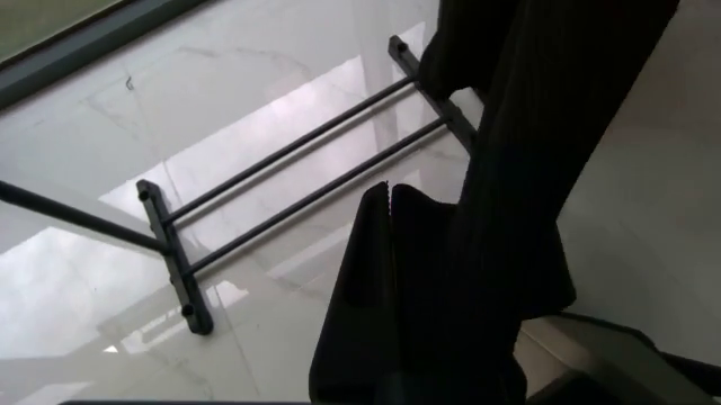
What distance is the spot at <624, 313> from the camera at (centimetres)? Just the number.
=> 64.8
